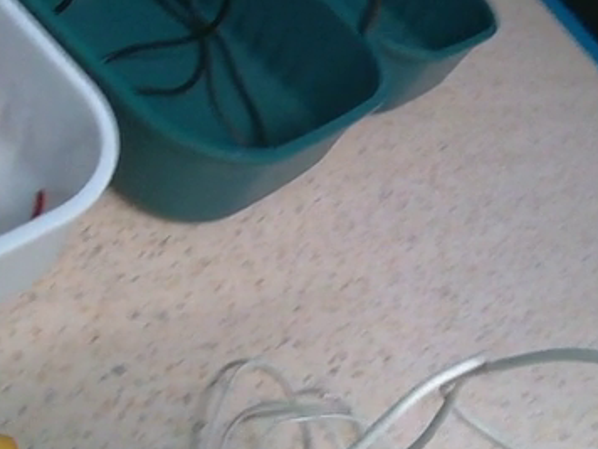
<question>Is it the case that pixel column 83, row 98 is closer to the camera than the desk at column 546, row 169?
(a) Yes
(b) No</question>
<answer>a</answer>
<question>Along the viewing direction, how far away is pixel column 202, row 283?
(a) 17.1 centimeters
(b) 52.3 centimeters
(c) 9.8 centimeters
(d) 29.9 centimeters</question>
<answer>d</answer>
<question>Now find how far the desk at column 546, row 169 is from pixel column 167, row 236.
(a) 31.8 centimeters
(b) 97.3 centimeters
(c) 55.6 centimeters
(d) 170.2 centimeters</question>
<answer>a</answer>
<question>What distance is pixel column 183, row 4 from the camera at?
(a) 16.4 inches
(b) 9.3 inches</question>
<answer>a</answer>
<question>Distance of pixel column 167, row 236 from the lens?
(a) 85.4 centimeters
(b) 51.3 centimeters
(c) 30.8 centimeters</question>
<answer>c</answer>
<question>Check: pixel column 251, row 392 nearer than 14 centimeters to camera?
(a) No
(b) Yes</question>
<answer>a</answer>
